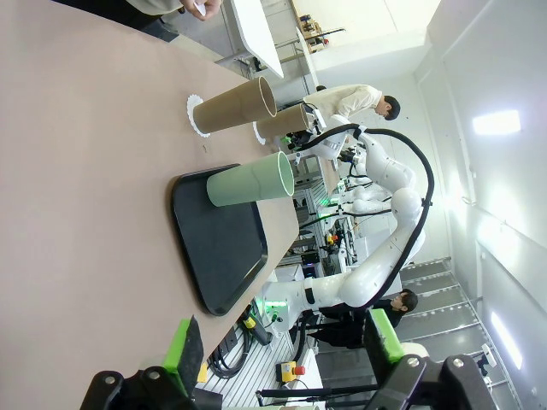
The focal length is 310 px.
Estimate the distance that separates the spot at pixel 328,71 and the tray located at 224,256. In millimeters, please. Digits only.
3879
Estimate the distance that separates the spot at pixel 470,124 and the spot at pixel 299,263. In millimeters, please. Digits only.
2753
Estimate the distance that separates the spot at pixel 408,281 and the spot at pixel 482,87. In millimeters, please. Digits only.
3497
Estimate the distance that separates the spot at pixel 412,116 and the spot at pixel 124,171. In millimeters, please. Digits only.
5251
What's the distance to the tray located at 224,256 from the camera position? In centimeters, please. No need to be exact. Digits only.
62
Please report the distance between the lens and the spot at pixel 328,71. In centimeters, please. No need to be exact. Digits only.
387
